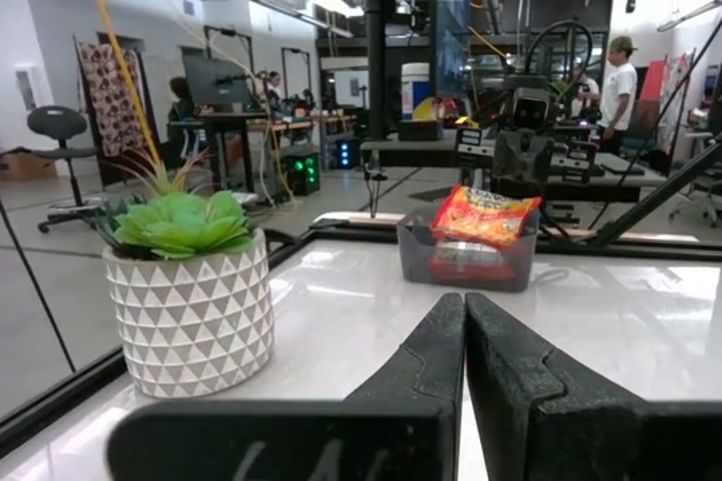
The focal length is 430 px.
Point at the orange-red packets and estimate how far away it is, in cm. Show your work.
Position in the image: (482, 218)
Endpoints: (438, 211), (523, 224)
Span in pixels = √((523 - 438)² + (224 - 211)²) = 86 px
Real span ≈ 12.8 cm
Distance from the camera = focal length × real span / span in pixels = 430 × 12.8 / 86 = 64.0 cm
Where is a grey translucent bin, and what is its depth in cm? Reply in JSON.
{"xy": [469, 267], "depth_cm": 59.8}
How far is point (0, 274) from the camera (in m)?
2.801
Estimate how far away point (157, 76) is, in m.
5.020
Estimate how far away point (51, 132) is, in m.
4.003
